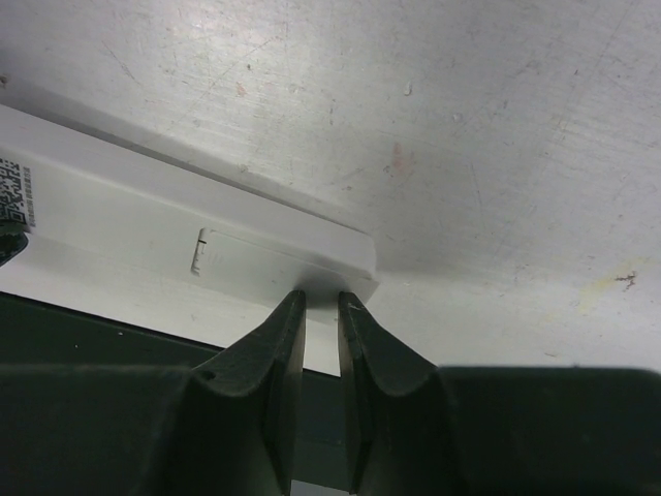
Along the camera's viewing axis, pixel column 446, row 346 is 189 millimeters out.
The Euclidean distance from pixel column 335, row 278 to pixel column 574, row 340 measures 116 millimeters.
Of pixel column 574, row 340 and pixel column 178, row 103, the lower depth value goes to pixel column 178, row 103.
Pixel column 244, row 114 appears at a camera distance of 129 millimeters.
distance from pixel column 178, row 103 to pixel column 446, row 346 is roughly 151 millimeters
